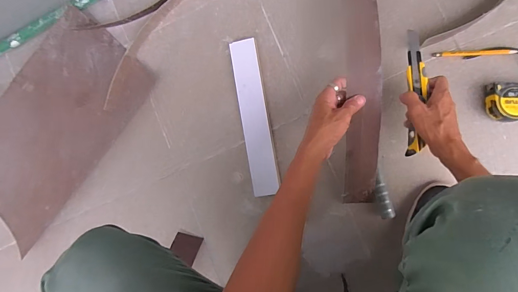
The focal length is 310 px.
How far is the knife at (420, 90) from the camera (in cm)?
50.3
